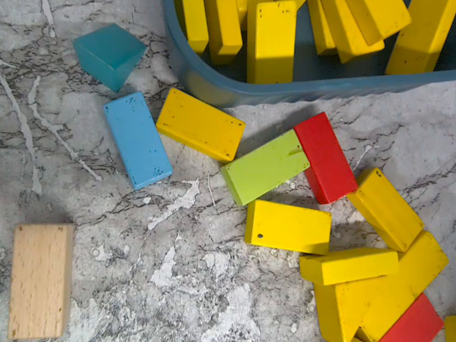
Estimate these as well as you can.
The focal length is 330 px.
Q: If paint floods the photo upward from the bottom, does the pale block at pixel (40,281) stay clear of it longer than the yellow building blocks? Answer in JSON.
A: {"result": "no"}
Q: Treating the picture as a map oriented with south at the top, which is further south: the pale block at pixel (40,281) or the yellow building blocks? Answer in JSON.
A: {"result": "the yellow building blocks"}
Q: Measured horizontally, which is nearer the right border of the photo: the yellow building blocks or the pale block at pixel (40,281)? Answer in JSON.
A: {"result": "the yellow building blocks"}
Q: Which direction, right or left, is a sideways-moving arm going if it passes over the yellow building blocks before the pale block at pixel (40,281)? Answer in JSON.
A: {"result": "left"}
